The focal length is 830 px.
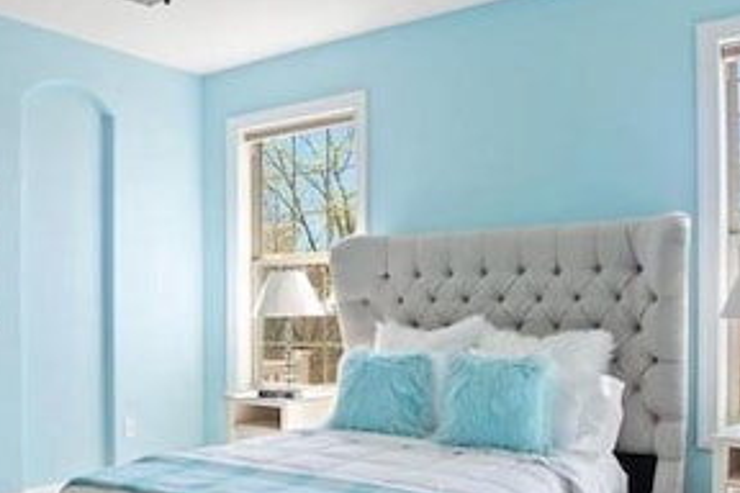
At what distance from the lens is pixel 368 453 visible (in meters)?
3.32

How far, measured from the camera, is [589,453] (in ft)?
11.5

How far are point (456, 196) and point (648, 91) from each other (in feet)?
3.60

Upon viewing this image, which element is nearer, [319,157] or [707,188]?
[707,188]

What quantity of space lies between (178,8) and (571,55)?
6.93 ft

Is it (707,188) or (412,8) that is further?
(412,8)

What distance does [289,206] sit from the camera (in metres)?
5.67

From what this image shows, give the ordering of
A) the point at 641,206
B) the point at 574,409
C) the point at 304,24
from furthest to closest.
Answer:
the point at 304,24 > the point at 641,206 > the point at 574,409

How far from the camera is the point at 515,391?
11.2 ft

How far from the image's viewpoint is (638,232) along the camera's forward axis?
4057 mm

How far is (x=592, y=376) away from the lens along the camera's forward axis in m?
3.76

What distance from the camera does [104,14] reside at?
4.70m

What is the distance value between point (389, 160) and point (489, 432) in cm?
214

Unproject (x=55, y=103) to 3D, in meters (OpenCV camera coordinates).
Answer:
(-1.95, -0.88, 5.05)

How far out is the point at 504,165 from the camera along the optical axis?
4672mm

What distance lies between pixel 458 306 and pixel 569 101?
118 cm

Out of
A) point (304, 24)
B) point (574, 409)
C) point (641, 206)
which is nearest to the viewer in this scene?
point (574, 409)

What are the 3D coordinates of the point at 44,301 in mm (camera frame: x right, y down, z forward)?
(-1979, 332, 4868)

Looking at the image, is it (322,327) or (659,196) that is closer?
(659,196)

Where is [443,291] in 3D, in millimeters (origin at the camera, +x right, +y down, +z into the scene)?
(379, 251, 4569)

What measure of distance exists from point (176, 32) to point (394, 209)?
169cm

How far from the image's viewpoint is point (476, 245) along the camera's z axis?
4.51m

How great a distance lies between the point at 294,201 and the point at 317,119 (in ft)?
1.86
